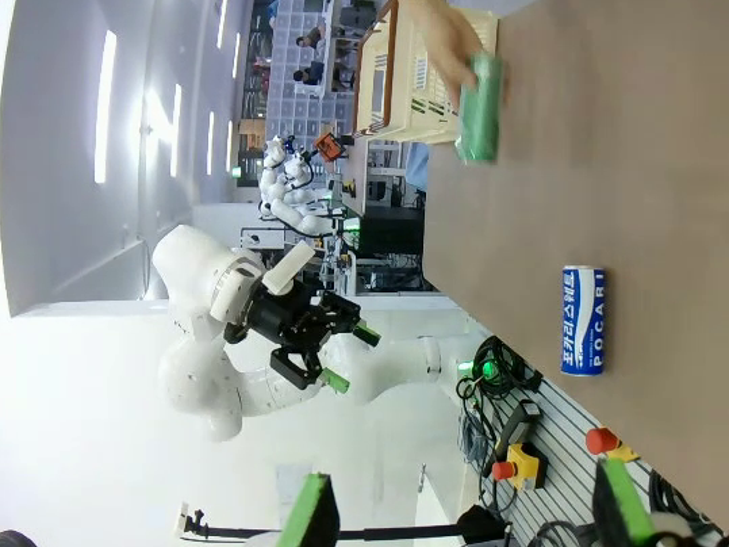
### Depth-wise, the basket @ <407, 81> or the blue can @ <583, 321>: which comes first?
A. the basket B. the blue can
B. the blue can

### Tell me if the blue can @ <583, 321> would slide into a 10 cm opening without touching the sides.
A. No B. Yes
B. Yes

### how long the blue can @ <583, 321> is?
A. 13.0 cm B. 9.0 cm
A. 13.0 cm

